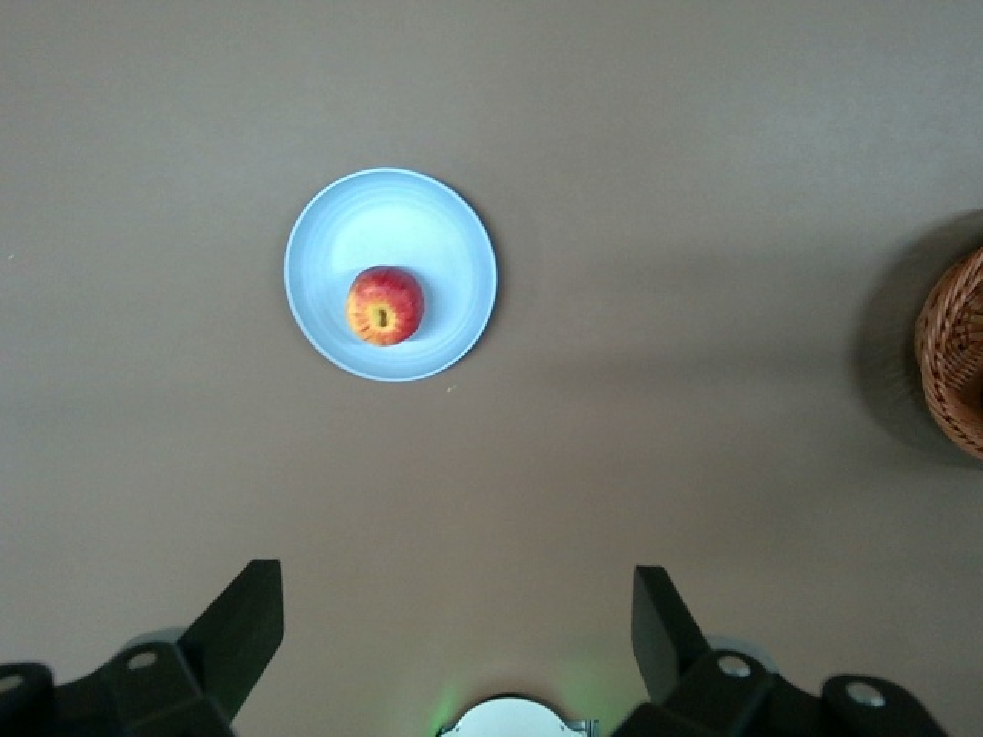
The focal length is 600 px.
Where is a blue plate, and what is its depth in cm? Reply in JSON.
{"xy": [401, 218], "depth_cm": 55.8}
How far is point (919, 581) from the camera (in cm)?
65.4
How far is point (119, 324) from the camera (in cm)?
60.2
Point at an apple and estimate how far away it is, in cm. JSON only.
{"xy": [384, 306], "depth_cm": 52.3}
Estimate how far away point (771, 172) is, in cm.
54.3
